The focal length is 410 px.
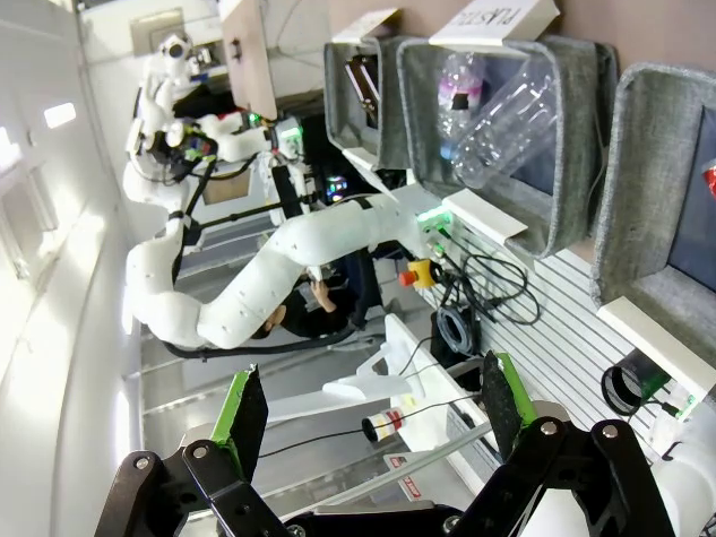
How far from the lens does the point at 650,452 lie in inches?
20.93

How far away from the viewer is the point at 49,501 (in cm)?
146.5

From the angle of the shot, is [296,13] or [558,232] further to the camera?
[296,13]

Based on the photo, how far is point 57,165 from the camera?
2797 mm

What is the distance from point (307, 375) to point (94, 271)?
2.133m

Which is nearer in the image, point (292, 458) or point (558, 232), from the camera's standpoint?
point (558, 232)

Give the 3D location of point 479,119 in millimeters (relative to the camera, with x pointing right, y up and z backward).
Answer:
(151, 186, -477)

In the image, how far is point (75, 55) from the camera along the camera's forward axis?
3.474m

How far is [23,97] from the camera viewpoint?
2.267m

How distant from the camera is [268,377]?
344.0cm

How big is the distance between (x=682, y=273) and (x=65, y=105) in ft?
14.842

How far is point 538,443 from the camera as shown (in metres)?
0.088

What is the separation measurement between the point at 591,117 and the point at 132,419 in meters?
3.496

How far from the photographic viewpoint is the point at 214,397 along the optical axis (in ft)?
10.597

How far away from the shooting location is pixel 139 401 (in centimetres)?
297.5

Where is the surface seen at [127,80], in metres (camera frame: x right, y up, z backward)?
(-2.708, 2.223, -3.976)

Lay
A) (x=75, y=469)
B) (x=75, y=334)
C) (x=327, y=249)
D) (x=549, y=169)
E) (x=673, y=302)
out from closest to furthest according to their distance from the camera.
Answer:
(x=673, y=302)
(x=549, y=169)
(x=327, y=249)
(x=75, y=469)
(x=75, y=334)

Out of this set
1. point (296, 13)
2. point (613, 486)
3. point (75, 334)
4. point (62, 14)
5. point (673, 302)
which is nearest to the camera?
point (613, 486)

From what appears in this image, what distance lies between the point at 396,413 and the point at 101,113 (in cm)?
480.8

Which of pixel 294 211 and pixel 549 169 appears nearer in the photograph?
pixel 549 169

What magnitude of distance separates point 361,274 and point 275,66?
1253 mm

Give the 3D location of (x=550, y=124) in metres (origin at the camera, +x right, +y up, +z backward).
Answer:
(0.219, 0.164, -0.416)

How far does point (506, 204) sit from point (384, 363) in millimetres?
865
